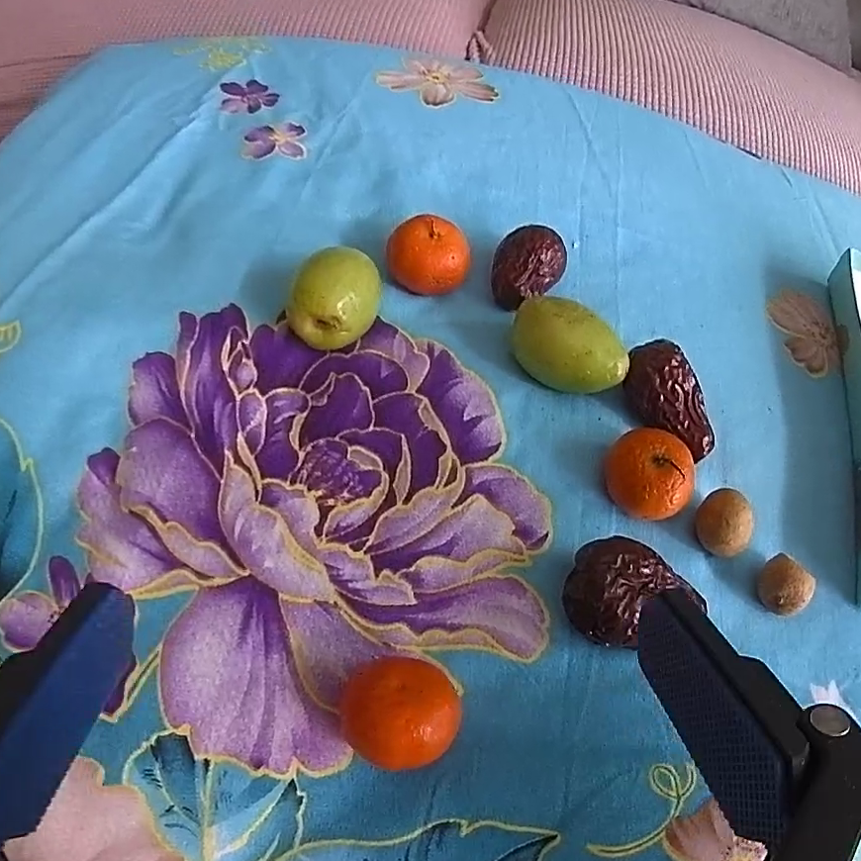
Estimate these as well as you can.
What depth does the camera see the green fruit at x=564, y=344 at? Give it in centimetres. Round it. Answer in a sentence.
The estimated depth of the green fruit at x=564, y=344 from the camera is 23 cm.
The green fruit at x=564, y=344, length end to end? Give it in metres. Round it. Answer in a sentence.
Physically, the green fruit at x=564, y=344 is about 0.05 m in length.
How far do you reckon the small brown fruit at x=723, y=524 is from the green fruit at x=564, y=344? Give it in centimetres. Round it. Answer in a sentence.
As the crow flies, the small brown fruit at x=723, y=524 to the green fruit at x=564, y=344 is 9 cm.
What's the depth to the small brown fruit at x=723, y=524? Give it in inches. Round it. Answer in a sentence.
In this image, the depth of the small brown fruit at x=723, y=524 is roughly 8 in.
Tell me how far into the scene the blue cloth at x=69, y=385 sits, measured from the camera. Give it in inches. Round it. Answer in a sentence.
The range from the camera to the blue cloth at x=69, y=385 is 9 in.
